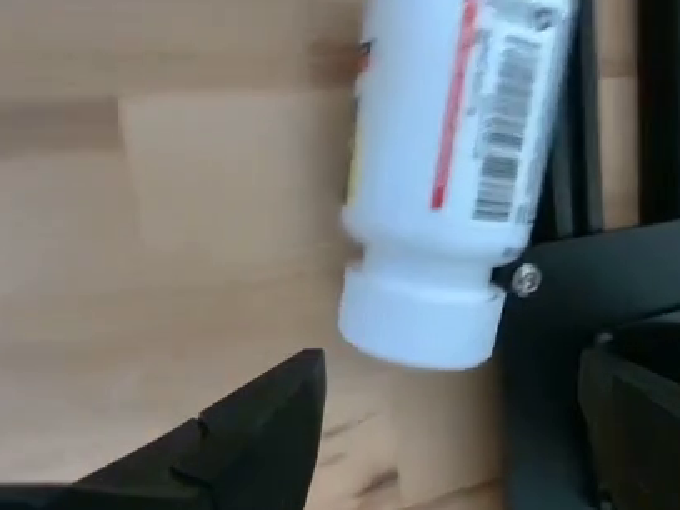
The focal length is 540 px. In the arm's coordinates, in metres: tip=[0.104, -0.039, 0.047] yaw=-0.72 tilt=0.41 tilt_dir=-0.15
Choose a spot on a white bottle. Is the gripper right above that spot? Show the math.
White bottle: pixel (465, 30)
Going straight down, the gripper lands at: (417, 339)
Offset right in the picture ≈ 0.006 m
Offset up in the picture ≈ 0.069 m
Picture right, in the arm's axes = (cos(yaw), sin(yaw)) = (cos(-0.72), sin(-0.72)) = (0.752, -0.659)
Picture up, in the arm's axes = (-sin(yaw), cos(yaw)) = (0.659, 0.752)
Move = offset right × picture right + offset up × picture up = 0.006 × (0.752, -0.659) + 0.069 × (0.659, 0.752) = (0.050, 0.048) m
New position = tip + move = (0.104, -0.039) + (0.050, 0.048) = (0.154, 0.009) m
Length of the move = √(0.050² + 0.048²) = 0.069 m
Lined up (within 0.02 m)? 0.069 ≥ 0.02, so no
